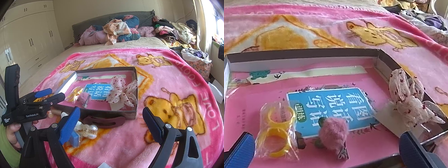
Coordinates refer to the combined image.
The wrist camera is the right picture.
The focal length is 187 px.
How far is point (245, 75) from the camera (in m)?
0.301
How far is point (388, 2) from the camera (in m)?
1.480
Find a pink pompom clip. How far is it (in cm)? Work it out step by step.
Pixel: (334, 131)
Edge pixels: (333, 152), (333, 117)
Span in the image = 152 - 117 = 35 px
True span ~ 3.9 cm
Distance = focal length * true span / span in the image = 187 * 3.9 / 35 = 20.8 cm
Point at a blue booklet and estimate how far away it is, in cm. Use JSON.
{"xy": [332, 106], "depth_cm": 26.7}
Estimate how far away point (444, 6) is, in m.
1.421
